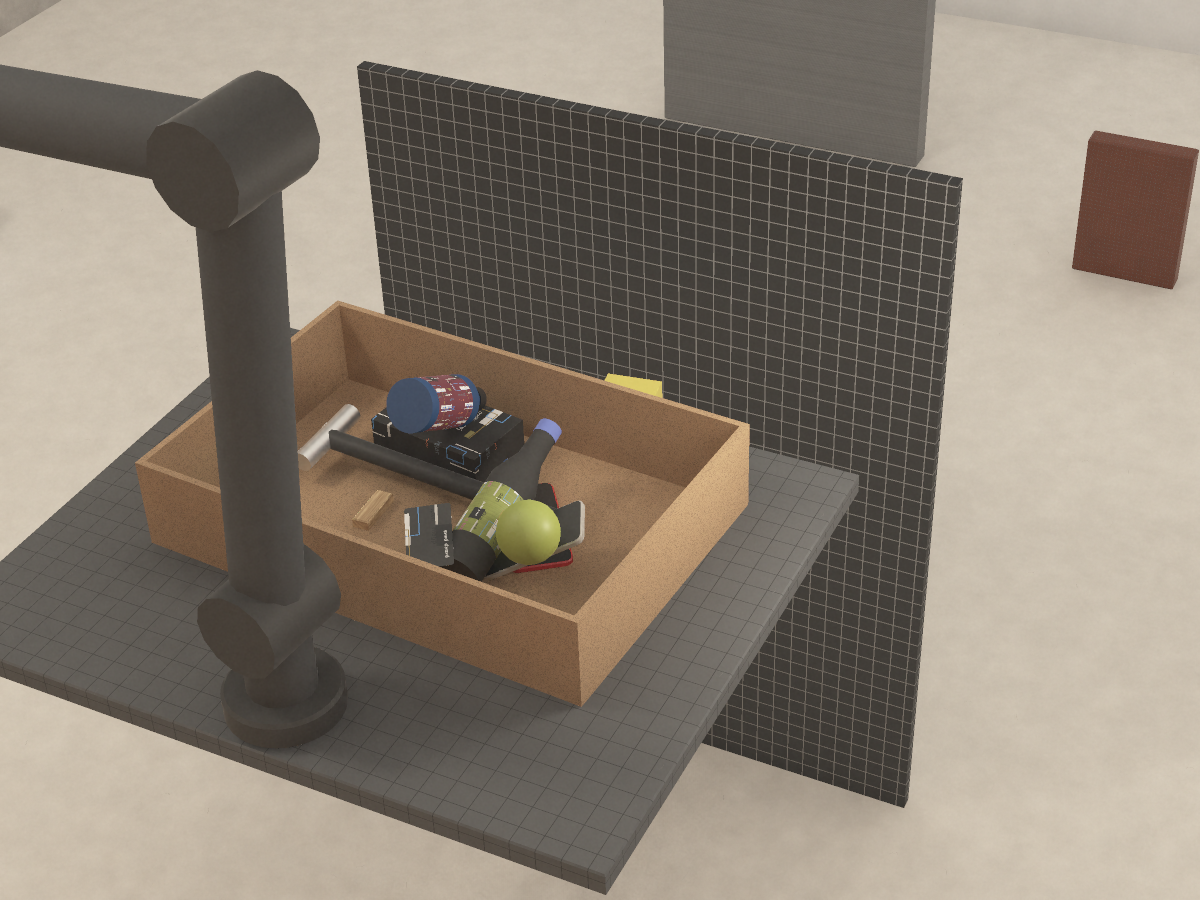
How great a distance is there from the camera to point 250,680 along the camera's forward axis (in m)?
2.082

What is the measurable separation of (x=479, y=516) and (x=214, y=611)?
1.221 feet

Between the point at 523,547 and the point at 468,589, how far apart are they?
4.38 inches

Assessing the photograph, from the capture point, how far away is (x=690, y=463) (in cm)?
240.5

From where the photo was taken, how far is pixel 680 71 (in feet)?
16.515

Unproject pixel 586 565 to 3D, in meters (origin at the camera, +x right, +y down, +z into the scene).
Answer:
(-0.016, 0.135, 2.317)

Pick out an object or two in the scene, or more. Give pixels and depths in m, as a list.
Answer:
- bottle (434, 403): 2.332 m
- hammer (380, 456): 2.434 m

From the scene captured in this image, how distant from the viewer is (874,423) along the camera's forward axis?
109.13 inches

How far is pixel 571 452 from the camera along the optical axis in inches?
98.31

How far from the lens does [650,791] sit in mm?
2027

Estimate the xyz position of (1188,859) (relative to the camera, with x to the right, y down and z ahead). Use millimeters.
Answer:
(912, 635, 3069)

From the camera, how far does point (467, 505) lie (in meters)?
2.416

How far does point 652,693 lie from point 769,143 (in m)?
0.831

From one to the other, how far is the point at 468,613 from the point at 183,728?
1.081 ft

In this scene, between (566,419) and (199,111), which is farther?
(566,419)

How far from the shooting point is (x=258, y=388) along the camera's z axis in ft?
6.015

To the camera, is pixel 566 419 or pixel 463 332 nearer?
pixel 566 419
